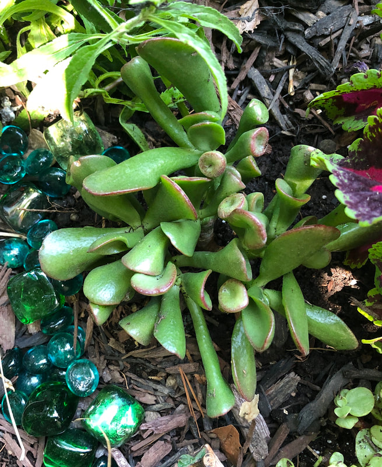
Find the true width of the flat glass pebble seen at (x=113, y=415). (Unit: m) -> roughly 0.030 meters
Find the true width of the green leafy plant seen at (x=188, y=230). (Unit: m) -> roughly 0.177 meters
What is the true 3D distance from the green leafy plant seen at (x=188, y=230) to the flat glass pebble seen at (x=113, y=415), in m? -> Straight line: 0.108 meters.
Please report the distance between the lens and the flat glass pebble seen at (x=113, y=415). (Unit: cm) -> I'd say 31.3 centimeters.
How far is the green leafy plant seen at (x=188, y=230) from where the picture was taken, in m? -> It's about 0.294 meters away.
